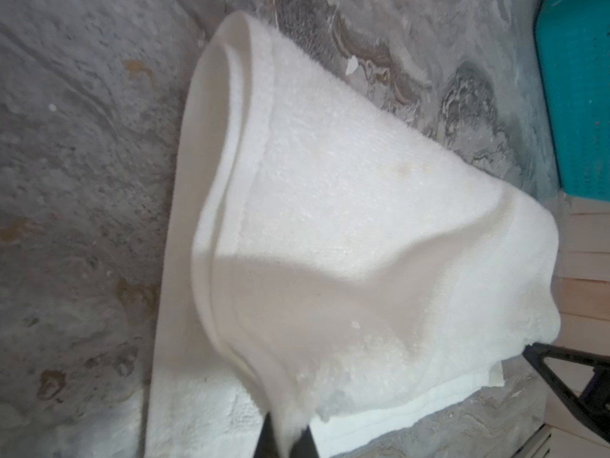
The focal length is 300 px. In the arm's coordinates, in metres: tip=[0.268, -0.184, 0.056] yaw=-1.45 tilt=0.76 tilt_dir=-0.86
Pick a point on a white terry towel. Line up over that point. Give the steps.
White terry towel: at (351, 214)
Where the gripper would land: (224, 381)
Error right in the image ≈ 0.059 m
Error up in the image ≈ 0.066 m
Image right, in the arm's axes = (cos(yaw), sin(yaw)) = (cos(-1.45), sin(-1.45)) = (0.121, -0.993)
Image up, in the arm's axes = (-sin(yaw), cos(yaw)) = (0.993, 0.121)
Move = error right × image right + error up × image up = 0.059 × (0.121, -0.993) + 0.066 × (0.993, 0.121) = (0.073, -0.051) m
Target = tip + move = (0.268, -0.184) + (0.073, -0.051) = (0.341, -0.235) m
Length of the move = √(0.073² + (-0.051)²) = 0.089 m
Lined up before moving (within 0.02 m)? 0.089 ≥ 0.02, so no
